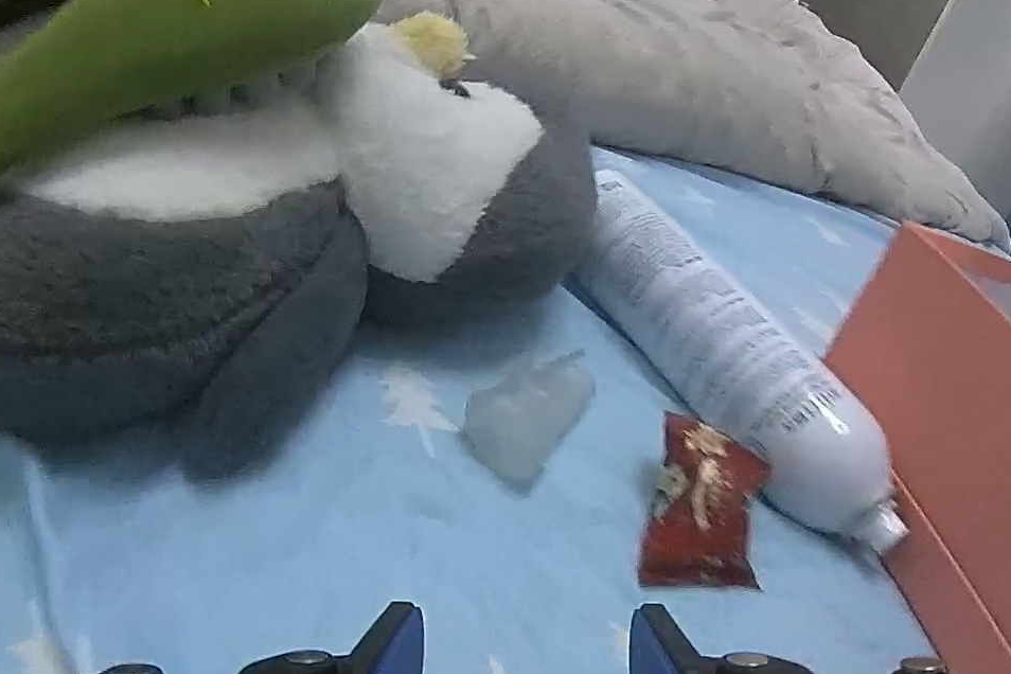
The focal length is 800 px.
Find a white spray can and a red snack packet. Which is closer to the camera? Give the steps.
White spray can: pixel (727, 346), depth ≈ 33.8 cm
Red snack packet: pixel (701, 510), depth ≈ 29.1 cm
Compare the depths: 29.1 < 33.8
Closer to the camera: red snack packet
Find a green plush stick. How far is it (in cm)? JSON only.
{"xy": [33, 91], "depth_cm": 17.4}
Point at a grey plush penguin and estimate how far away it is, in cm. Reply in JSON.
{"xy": [192, 271], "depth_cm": 20.9}
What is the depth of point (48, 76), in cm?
17.6
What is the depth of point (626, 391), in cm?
35.6
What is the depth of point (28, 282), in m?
0.178
